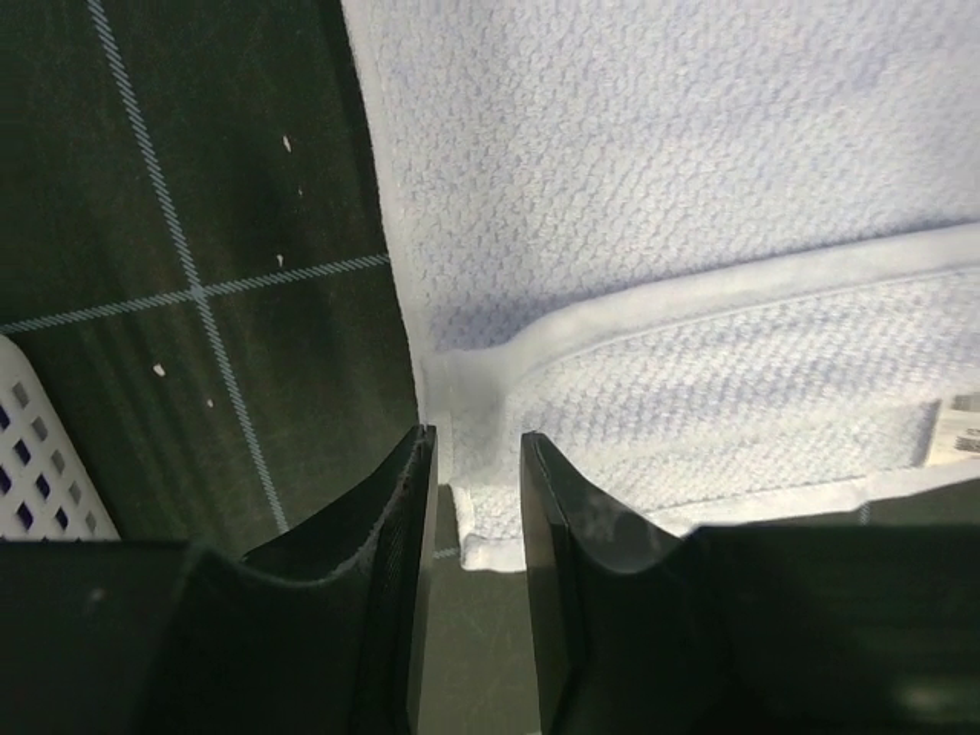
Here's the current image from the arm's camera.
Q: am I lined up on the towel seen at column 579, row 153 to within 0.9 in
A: no
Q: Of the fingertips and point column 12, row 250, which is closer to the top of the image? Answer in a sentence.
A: Point column 12, row 250 is closer to the top edge than the fingertips.
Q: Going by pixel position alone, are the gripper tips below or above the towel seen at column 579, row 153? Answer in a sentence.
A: The gripper tips appear below the towel seen at column 579, row 153 in the picture.
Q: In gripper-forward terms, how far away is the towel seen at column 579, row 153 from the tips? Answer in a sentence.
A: The approach-axis offset between the TCP and the towel seen at column 579, row 153 is 2.7 in.
